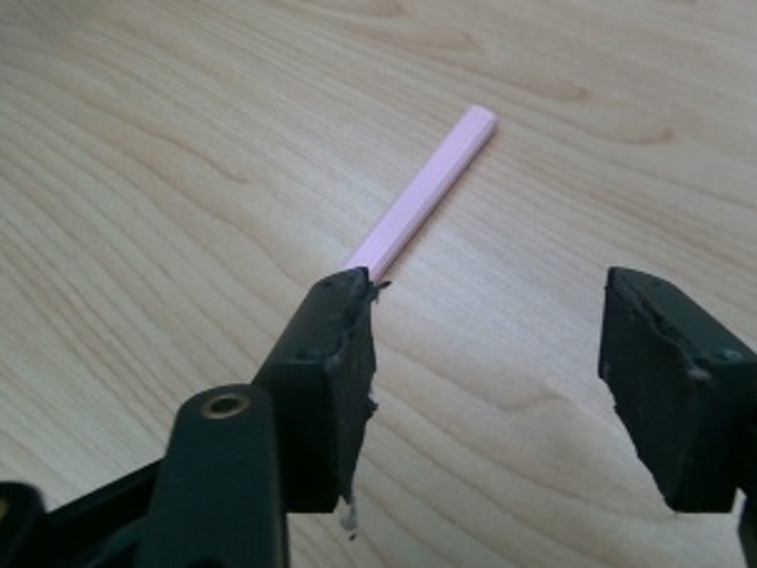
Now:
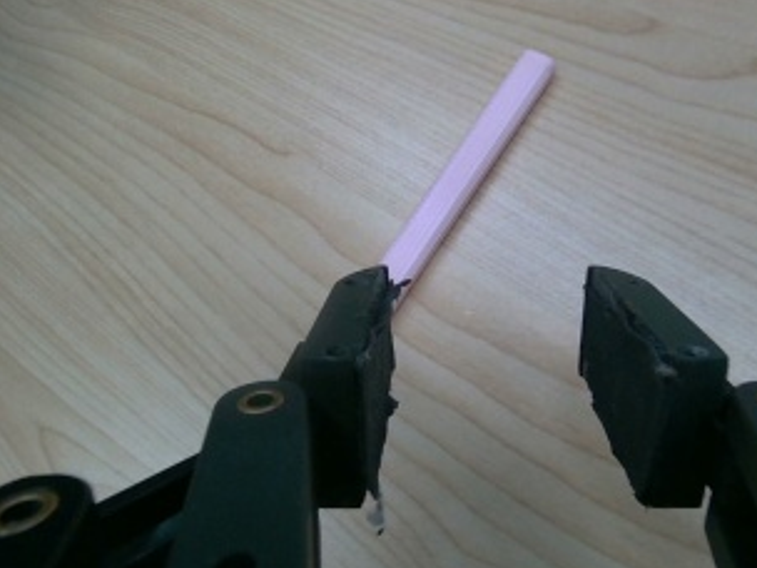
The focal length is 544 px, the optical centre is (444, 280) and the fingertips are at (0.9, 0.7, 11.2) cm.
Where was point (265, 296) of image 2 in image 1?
[210, 314]
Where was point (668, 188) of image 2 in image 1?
[592, 233]
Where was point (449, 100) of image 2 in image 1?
[401, 144]
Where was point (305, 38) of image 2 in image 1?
[270, 78]
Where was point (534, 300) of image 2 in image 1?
[468, 328]
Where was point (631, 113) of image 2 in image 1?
[562, 167]
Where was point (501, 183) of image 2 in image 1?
[444, 220]
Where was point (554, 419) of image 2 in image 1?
[483, 439]
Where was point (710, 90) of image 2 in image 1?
[630, 153]
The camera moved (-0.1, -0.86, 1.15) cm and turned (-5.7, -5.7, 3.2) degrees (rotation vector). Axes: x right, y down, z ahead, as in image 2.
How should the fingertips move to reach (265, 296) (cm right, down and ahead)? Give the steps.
Same point in image 1: (210, 314)
Lens distortion: small
Corrected for the turn = (210, 314) rotated by (5.7, 5.7, -3.2) degrees = (273, 271)
Disparity in y = 271 - 296 = -25 px
Pixels from centre = 271 - 280 = -9 px
Depth = (focal length × move down - pixels from centre × move ahead) / disparity = (544 × (-0.86) - (-9) × 1.15) / (-25) = (-467.84 - (-10.35)) / (-25) = -457.49 / (-25) = 18.3 cm
Right of the camera = (x - centre x) × depth / focal length = (265 - 444) × 18.3 / 544 = -6.0 cm
Down from the camera = (y - centre y) × depth / focal length = (296 - 280) × 18.3 / 544 = 0.5 cm
From the fingertips = (right, down, depth) - fingertips = (-6.0, 0.5, 18.3) - (0.9, 0.7, 11.2) = (-6.9, -0.2, 7.1) cm
Between the fingers? no
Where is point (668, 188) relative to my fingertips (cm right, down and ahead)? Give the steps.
Same point in image 1: (592, 233)
Lens distortion: small
Corrected for the turn = (592, 233) rotated by (5.7, 5.7, -3.2) degrees = (650, 165)
Disparity in y = 165 - 188 = -23 px
Pixels from centre = 165 - 280 = -115 px
Depth = (focal length × move down - pixels from centre × move ahead) / disparity = (544 × (-0.86) - (-115) × 1.15) / (-23) = (-467.84 - (-132.25)) / (-23) = -335.59 / (-23) = 14.6 cm
Right of the camera = (x - centre x) × depth / focal length = (668 - 444) × 14.6 / 544 = 6.0 cm
Down from the camera = (y - centre y) × depth / focal length = (188 - 280) × 14.6 / 544 = -2.5 cm
From the fingertips = (right, down, depth) - fingertips = (6.0, -2.5, 14.6) - (0.9, 0.7, 11.2) = (5.1, -3.2, 3.4) cm
Between the fingers? no
